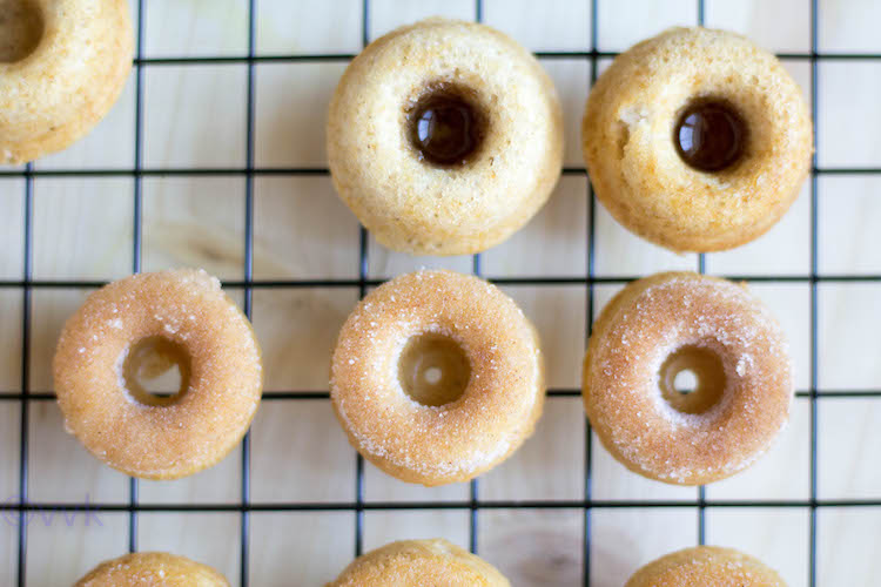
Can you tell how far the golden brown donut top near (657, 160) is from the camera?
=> 22 centimeters
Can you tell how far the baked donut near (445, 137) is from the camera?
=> 24 centimeters
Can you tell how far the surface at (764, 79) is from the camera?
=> 22 centimeters
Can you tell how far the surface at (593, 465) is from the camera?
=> 25 centimeters
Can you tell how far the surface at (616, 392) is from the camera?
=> 23 centimeters
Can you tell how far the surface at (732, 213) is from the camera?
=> 22 centimeters
